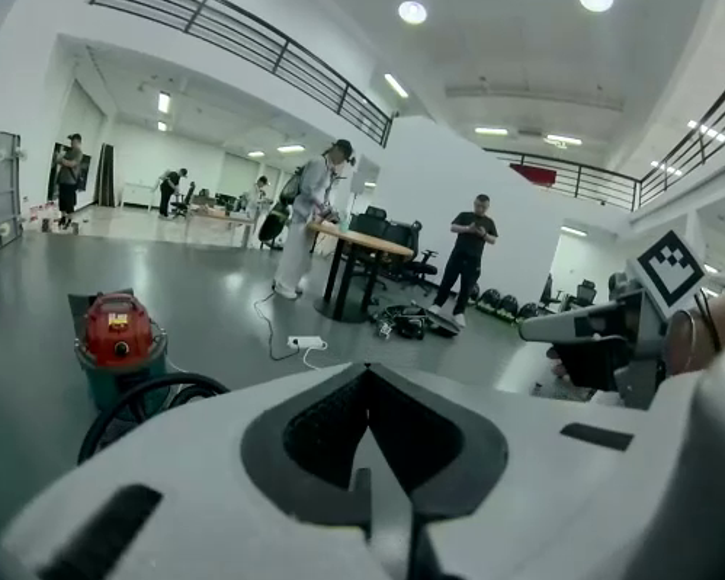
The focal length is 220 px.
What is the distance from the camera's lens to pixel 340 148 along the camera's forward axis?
174.2 centimetres

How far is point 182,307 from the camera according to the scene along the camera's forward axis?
135.8 cm

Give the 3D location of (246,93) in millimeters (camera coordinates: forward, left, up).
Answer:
(2222, 1749, 2818)

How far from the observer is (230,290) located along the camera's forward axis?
6.111ft

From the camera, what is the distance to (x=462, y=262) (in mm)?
2502

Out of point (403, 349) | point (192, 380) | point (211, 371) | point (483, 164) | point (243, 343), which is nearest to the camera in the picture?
point (192, 380)

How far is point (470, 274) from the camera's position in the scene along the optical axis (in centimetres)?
251.1

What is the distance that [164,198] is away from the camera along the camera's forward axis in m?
4.565

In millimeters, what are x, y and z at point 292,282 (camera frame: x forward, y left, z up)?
(2079, 676, 62)

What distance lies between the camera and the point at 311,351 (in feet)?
4.678

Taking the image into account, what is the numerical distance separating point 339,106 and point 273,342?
4.517 m

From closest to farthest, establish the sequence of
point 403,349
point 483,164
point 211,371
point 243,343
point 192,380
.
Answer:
point 192,380
point 211,371
point 243,343
point 403,349
point 483,164

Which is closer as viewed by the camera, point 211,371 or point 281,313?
point 211,371

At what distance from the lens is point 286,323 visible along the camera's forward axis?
1.657 m

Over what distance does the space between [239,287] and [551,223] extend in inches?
184.85

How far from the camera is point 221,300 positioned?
166.0 centimetres

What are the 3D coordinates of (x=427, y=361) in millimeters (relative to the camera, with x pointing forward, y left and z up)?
(1673, -506, -565)

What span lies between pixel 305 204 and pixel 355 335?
119.5 cm

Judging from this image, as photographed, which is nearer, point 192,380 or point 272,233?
point 192,380

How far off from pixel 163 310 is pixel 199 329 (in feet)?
1.163

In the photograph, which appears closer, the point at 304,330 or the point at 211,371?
the point at 211,371

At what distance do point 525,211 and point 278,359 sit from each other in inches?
167.35

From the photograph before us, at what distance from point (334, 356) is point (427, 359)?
0.749 m
